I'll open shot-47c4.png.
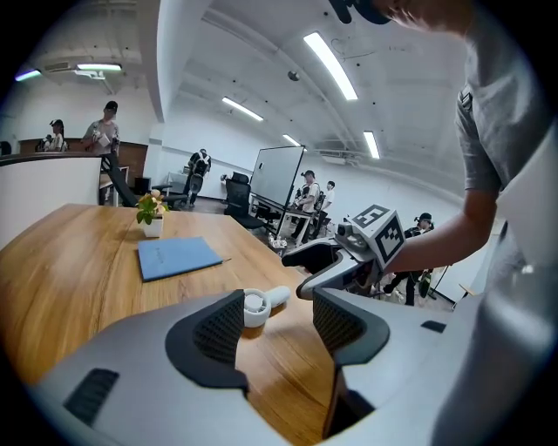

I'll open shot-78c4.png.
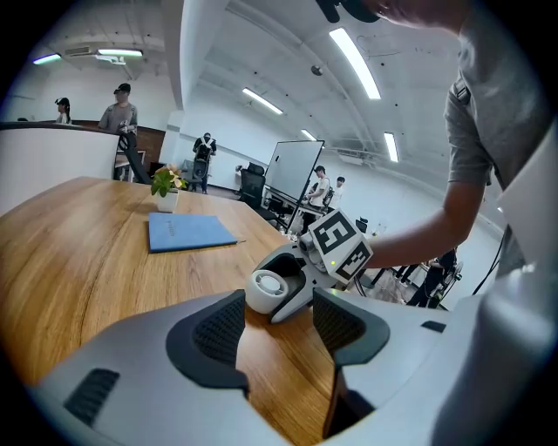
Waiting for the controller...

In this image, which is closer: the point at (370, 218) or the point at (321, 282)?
The point at (321, 282)
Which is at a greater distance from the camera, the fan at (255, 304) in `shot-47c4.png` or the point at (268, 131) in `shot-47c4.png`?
The point at (268, 131) in `shot-47c4.png`
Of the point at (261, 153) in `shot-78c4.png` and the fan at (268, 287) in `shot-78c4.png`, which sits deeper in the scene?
The point at (261, 153) in `shot-78c4.png`
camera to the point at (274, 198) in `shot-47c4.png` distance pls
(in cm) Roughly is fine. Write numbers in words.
Two hundred four centimetres
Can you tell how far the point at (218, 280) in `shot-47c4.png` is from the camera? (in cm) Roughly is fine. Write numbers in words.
Thirty centimetres
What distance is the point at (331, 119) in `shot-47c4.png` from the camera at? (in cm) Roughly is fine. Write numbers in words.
Two hundred eighty-eight centimetres
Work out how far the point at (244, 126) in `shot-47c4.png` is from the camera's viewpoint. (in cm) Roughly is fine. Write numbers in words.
Four hundred six centimetres
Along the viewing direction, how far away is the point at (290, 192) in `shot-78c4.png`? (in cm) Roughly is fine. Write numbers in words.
One hundred ninety-six centimetres
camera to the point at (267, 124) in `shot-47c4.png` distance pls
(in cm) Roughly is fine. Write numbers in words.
Four hundred nine centimetres
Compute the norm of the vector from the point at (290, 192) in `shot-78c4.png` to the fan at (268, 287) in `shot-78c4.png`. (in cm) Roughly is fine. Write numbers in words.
One hundred eighty-seven centimetres
